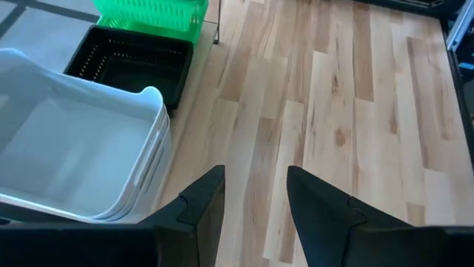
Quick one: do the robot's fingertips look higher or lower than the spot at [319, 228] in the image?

Higher

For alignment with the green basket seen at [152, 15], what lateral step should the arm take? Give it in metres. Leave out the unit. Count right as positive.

-0.158

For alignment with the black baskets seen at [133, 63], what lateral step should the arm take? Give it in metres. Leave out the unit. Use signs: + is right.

-0.206

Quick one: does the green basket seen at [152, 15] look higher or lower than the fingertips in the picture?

Higher

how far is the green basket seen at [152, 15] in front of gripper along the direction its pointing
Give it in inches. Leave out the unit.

13.8

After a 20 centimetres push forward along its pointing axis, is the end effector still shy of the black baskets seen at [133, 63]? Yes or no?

Yes

